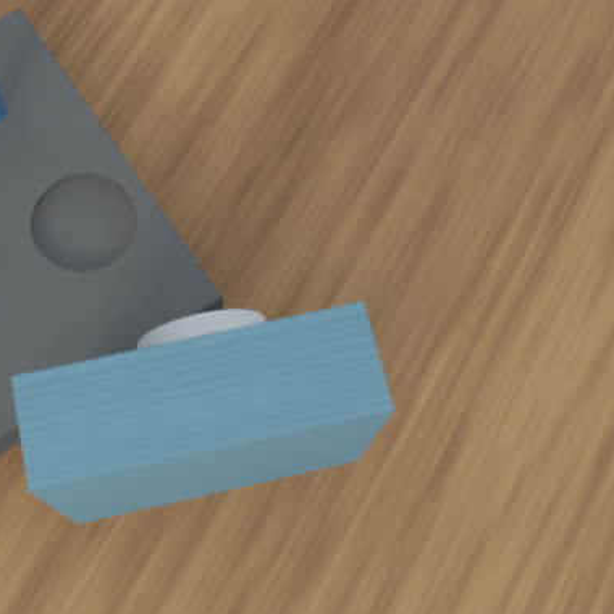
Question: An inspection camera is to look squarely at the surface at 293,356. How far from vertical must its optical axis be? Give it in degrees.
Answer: 0 deg

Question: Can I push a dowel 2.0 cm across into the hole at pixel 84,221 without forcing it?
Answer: yep

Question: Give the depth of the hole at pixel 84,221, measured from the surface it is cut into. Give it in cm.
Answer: 0.3 cm

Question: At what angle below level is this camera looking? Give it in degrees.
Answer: 72 deg

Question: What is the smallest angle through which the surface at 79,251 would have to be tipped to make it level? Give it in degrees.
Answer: 0 deg

